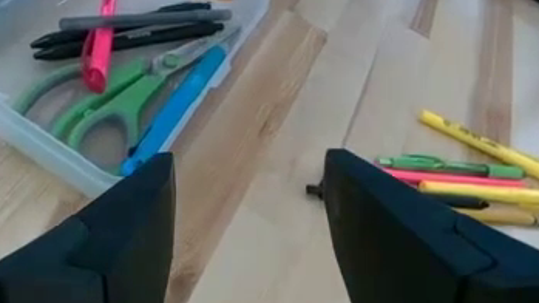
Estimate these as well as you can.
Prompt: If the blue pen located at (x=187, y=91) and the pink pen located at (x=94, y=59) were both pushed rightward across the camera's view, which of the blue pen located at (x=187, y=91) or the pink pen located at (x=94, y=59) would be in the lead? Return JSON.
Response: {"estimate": "the blue pen"}

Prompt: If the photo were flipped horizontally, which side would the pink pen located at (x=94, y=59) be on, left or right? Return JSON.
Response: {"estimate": "right"}

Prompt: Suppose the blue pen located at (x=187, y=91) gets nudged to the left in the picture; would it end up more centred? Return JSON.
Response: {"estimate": "no"}

